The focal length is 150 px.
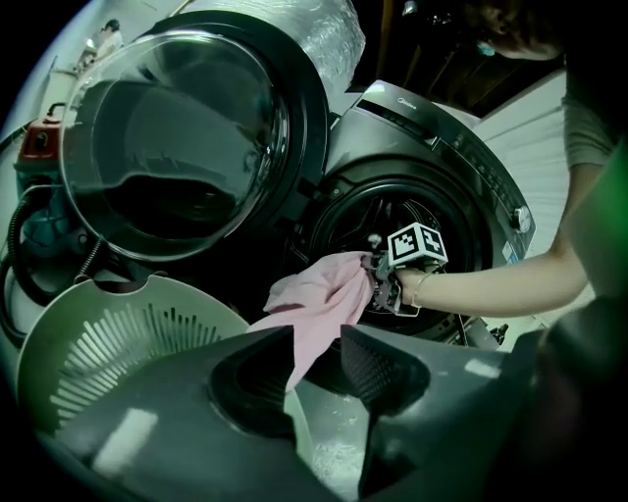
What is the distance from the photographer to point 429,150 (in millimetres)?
214

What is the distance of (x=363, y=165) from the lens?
0.883ft

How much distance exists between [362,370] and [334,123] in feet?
1.386

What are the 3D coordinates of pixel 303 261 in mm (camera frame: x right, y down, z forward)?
(-29, 20, 361)

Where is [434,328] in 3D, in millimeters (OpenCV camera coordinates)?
(308, 197, 298)

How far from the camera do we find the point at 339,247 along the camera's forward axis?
763 mm

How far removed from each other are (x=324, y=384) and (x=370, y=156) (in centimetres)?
67.7

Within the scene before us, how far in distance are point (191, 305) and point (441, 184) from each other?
506mm

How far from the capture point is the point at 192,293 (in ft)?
0.606

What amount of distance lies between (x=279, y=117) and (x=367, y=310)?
0.453 meters

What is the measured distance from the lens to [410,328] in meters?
0.320

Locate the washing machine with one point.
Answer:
(421, 128)

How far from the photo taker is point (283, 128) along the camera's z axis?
16.8 cm

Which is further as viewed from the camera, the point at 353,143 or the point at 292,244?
the point at 292,244

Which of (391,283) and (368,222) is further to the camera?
(368,222)

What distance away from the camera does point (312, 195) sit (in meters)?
0.275

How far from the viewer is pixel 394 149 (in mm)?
235
